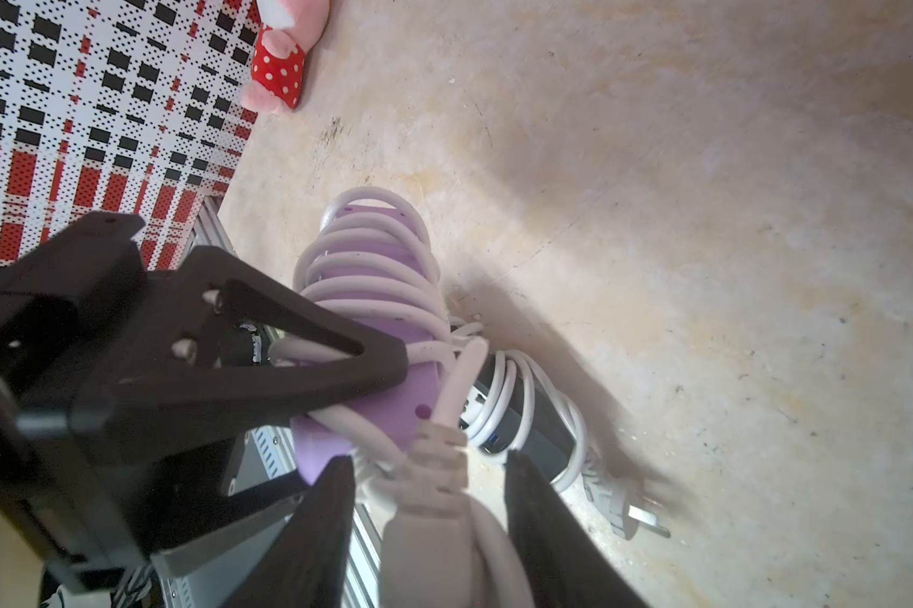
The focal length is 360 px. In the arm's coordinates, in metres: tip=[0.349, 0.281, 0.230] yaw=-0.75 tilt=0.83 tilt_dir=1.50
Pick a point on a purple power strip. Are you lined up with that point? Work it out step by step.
Purple power strip: pixel (394, 408)
Where the gripper would land if lowered vertically: (427, 486)
Offset right in the picture ≈ -0.024 m
Offset up in the picture ≈ 0.014 m
Picture right, in the arm's axes = (cos(yaw), sin(yaw)) = (cos(-0.75), sin(-0.75)) = (0.732, -0.682)
Picture up, in the arm's axes = (-sin(yaw), cos(yaw)) = (0.682, 0.732)
Move = offset right × picture right + offset up × picture up = -0.024 × (0.732, -0.682) + 0.014 × (0.682, 0.732) = (-0.008, 0.027) m
Goal = tip + move = (0.349, 0.281) + (-0.008, 0.027) = (0.341, 0.308) m
Length of the move = √((-0.008)² + 0.027²) = 0.028 m
Lined up (within 0.02 m)? 0.028 ≥ 0.02, so no
